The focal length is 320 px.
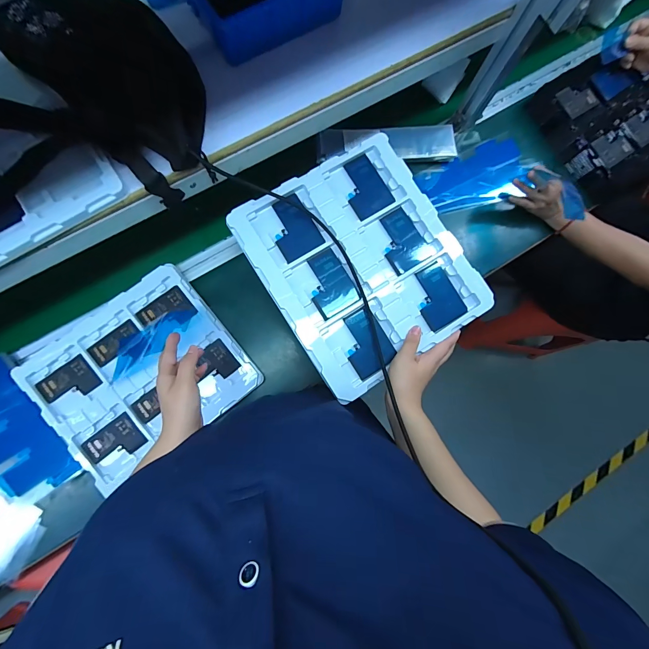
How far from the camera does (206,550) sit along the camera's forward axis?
19.4cm

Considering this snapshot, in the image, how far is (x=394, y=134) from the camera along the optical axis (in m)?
0.657

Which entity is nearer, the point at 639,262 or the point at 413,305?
the point at 413,305

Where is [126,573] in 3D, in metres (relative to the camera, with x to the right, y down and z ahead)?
(-0.116, 0.146, 0.190)

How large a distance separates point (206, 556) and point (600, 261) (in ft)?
3.156

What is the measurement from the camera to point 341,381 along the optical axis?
1.499 feet

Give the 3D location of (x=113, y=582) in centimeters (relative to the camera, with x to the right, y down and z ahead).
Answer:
(-12.2, 14.9, 18.7)

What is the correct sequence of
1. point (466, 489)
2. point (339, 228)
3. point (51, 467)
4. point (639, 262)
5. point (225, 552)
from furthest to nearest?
1. point (639, 262)
2. point (51, 467)
3. point (339, 228)
4. point (466, 489)
5. point (225, 552)

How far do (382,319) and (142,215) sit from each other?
0.363m

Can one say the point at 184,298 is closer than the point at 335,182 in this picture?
No

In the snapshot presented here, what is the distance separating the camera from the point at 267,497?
221 millimetres

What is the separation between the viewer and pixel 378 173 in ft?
1.658

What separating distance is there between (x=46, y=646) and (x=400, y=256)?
1.618ft

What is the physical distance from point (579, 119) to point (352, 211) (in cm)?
61.1

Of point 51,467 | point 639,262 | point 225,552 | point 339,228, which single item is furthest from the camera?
point 639,262

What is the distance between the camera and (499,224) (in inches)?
28.86

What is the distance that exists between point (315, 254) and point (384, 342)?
165 millimetres

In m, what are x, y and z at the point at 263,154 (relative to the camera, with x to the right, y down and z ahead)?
(-0.091, -0.251, 0.481)

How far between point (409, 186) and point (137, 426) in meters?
0.607

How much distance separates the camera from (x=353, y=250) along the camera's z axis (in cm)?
47.9

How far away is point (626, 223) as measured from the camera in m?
0.784

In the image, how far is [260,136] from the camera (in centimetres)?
44.7

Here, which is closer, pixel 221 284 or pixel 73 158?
pixel 73 158
